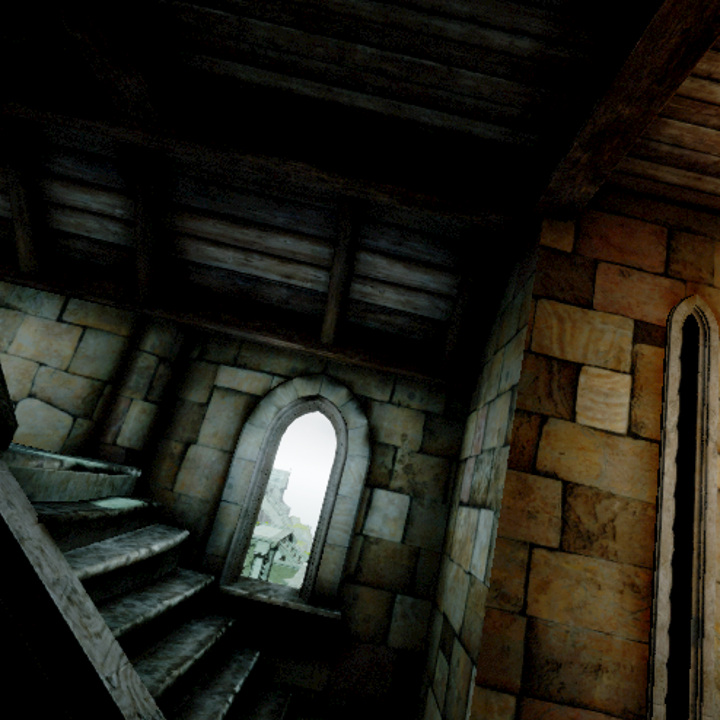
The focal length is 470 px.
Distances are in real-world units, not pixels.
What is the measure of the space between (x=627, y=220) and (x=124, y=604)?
456 centimetres

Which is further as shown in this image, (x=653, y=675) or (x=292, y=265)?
(x=292, y=265)

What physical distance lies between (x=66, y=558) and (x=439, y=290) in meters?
3.48

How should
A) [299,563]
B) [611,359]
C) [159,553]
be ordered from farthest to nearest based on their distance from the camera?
[299,563], [159,553], [611,359]

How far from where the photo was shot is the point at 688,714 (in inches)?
105

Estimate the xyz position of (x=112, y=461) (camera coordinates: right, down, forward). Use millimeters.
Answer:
(-2304, 948, 4650)

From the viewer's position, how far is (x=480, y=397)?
4.39 meters

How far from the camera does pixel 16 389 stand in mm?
4779

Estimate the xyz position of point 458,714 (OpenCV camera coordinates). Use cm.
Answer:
(62, 220, 292)

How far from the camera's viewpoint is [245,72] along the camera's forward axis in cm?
349

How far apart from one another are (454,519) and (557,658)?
5.34 ft

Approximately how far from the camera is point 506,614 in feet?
9.28

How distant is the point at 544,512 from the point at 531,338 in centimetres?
118

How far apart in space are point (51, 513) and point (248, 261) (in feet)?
8.64

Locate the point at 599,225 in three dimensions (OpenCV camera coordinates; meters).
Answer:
(1.91, -1.07, 3.51)

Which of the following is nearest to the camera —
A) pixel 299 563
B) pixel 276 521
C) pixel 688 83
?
pixel 688 83

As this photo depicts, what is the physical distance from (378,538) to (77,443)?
2.98 meters

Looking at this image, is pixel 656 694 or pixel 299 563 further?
pixel 299 563

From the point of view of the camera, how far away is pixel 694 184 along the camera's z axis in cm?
329

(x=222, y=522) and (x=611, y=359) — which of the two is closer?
(x=611, y=359)

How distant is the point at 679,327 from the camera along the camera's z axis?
3.26 m

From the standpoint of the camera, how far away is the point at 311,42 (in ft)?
10.1

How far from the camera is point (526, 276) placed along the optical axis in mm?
3641
